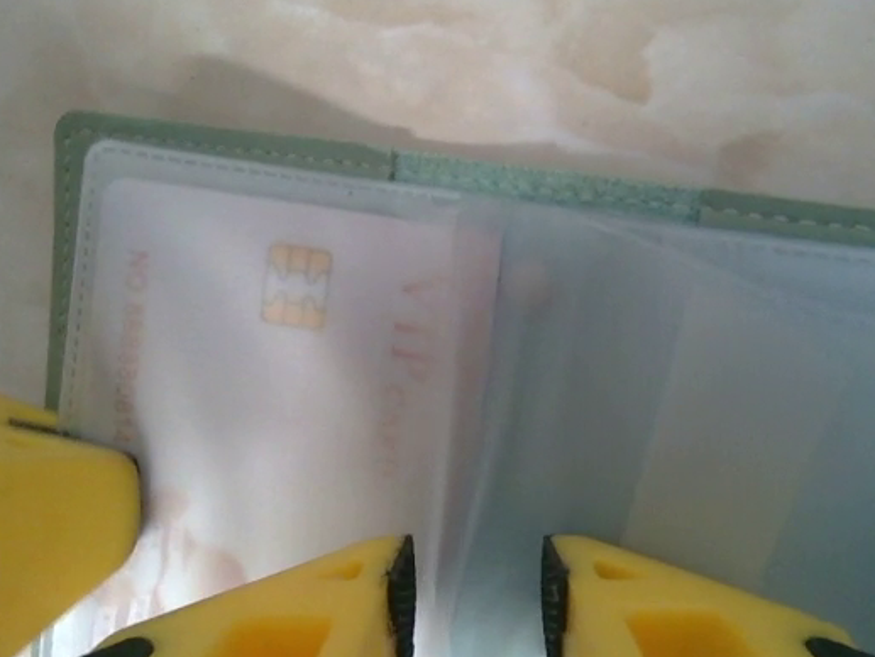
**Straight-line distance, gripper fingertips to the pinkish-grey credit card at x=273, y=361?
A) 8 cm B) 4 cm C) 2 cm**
B

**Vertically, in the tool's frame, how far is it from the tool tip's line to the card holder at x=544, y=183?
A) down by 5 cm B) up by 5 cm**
B

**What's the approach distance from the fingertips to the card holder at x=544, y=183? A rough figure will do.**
2 cm

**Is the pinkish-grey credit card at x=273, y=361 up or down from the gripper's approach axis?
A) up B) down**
A

